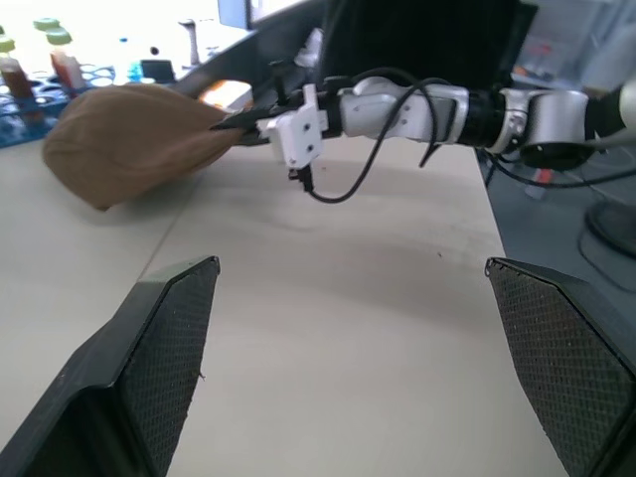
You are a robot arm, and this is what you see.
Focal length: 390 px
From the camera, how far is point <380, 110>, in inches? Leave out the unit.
14.9
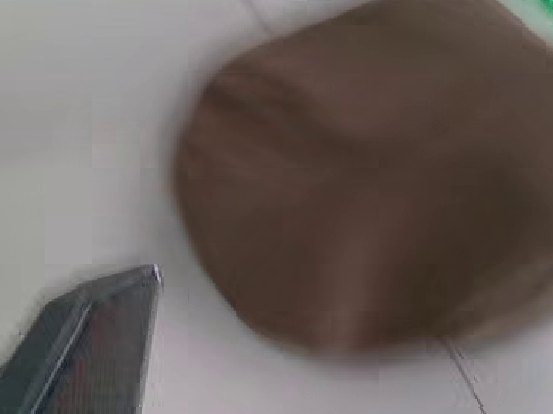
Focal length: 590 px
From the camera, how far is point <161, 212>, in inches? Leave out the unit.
10.6
